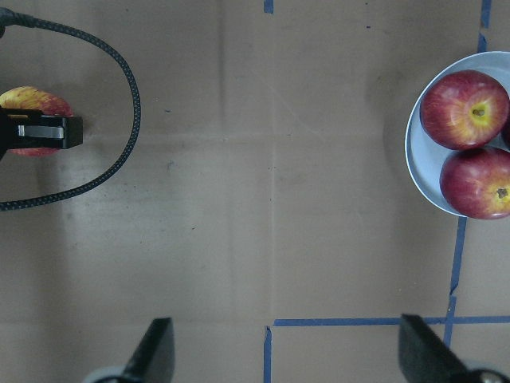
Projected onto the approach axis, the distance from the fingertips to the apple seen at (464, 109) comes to 21 cm.
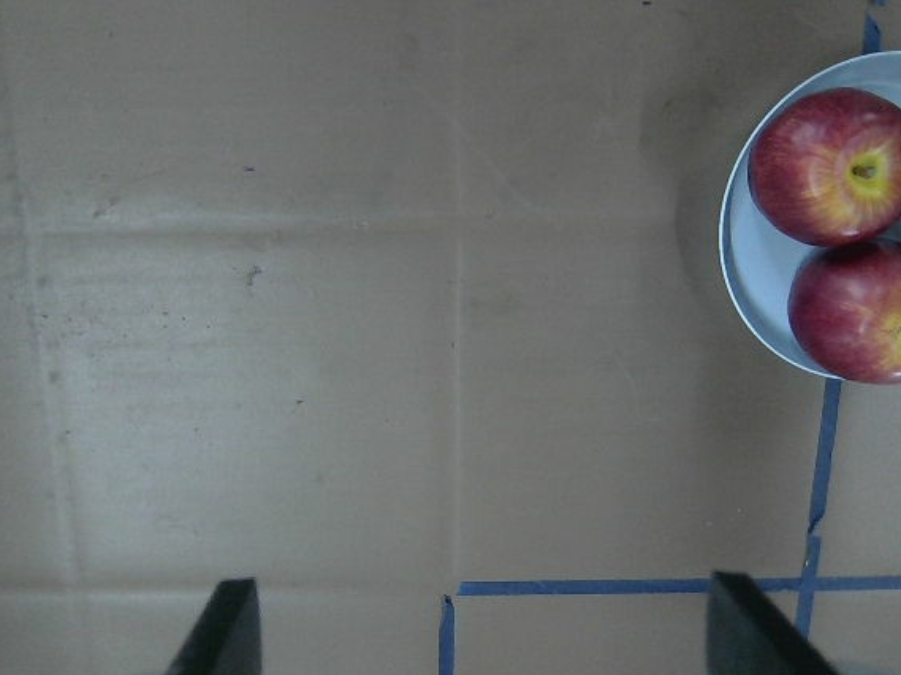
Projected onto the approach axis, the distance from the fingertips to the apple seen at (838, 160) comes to 21 cm.
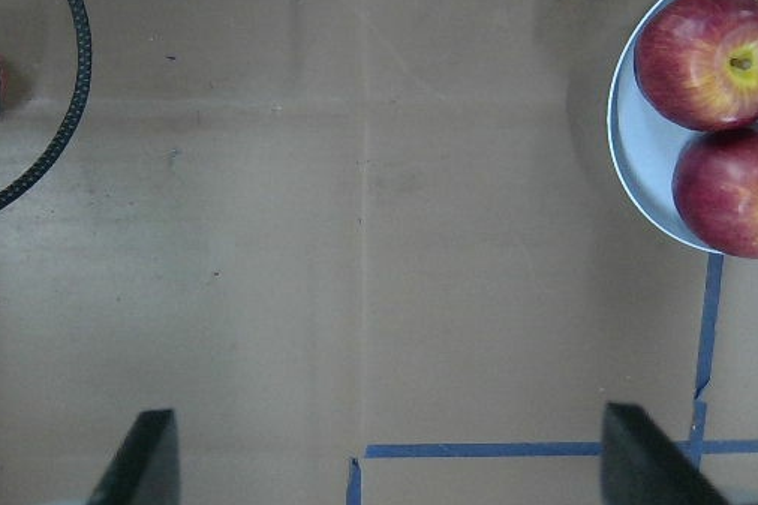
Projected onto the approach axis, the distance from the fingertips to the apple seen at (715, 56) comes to 21 cm.
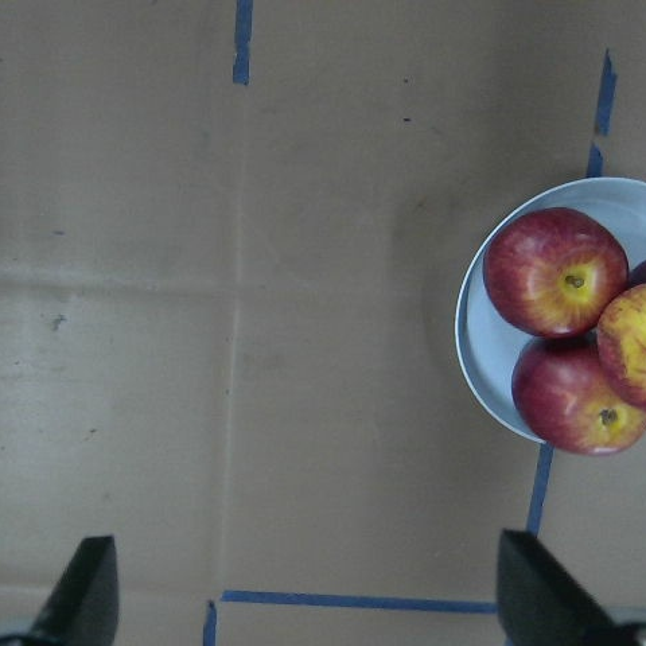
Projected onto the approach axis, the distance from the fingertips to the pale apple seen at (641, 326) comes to 18 cm.
